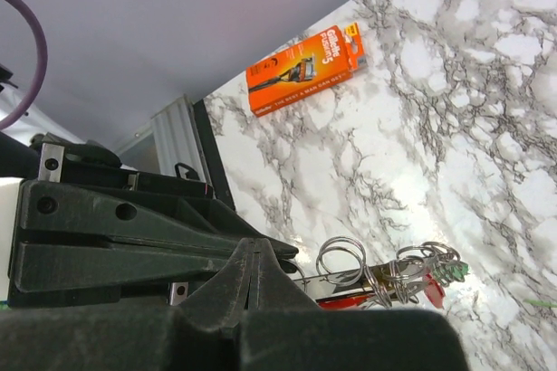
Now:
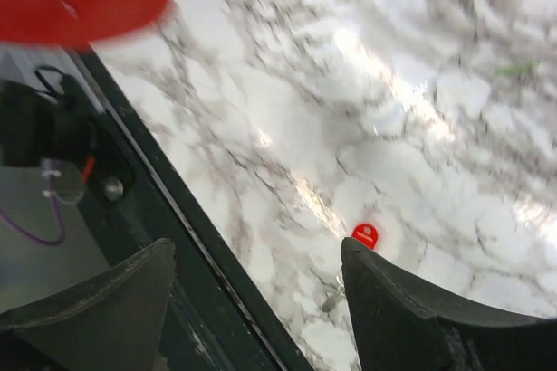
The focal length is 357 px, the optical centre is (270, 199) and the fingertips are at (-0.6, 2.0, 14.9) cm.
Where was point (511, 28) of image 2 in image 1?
[540, 273]
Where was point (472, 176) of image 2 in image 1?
out of view
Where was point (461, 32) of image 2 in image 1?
[504, 261]
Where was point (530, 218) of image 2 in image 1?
out of view
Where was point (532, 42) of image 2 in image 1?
[554, 289]
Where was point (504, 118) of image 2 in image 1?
[525, 336]
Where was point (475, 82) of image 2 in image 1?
[508, 300]
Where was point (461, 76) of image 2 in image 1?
[498, 292]
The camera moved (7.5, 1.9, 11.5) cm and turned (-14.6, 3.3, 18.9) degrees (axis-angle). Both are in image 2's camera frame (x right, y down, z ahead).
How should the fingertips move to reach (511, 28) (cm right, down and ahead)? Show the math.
Same point in image 1: (540, 273)
Lens distortion: small
Corrected for the turn = (540, 273) rotated by (14.6, -3.3, -18.9) degrees = (506, 96)
Shift in y = 96 − 28 = 68 px
Pixels from centre = 96 − 199 = -103 px
Depth = (focal length × move down − pixels from centre × move ahead) ÷ shift = (357 × 1.9 − (-103) × 11.5) ÷ 68 = (678.3 − (-1184.5)) ÷ 68 = 1862.8 ÷ 68 = 27.4 cm
Right of the camera ≈ 18.8 cm
Down from the camera ≈ -13.3 cm
Offset = (right, down, depth) − fingertips = (18.8, -13.3, 27.4) − (-0.6, 2.0, 14.9) = (19.4, -15.3, 12.5) cm
Would closing now pinch that exact spot? no
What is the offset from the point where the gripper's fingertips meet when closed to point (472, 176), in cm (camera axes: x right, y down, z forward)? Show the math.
Same point in image 1: out of view, so can't triangulate
Depth by eye ≈ 27.8 cm
Right of the camera ≈ 15.9 cm
Down from the camera ≈ -1.8 cm
Offset = (right, down, depth) − fingertips = (15.9, -1.8, 27.8) − (-0.6, 2.0, 14.9) = (16.5, -3.8, 12.9) cm
Would closing now pinch that exact spot? no
